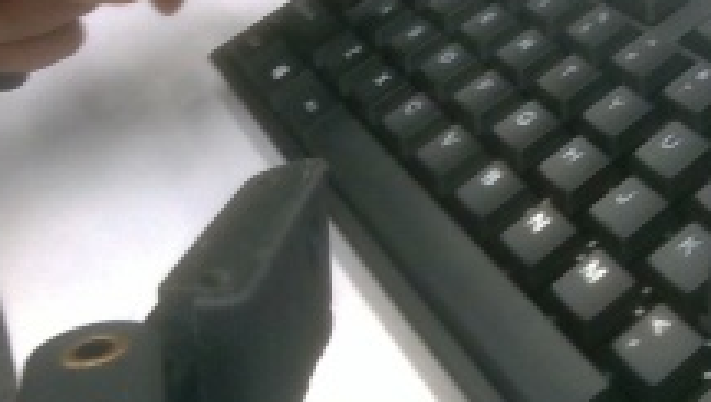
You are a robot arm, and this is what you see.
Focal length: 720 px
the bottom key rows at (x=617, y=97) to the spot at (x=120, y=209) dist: 16.6 cm
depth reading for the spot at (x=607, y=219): 15.7 cm
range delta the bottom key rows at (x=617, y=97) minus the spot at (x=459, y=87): -2.9 cm
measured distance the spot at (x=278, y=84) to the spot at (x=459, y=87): 6.3 cm
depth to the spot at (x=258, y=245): 8.0 cm
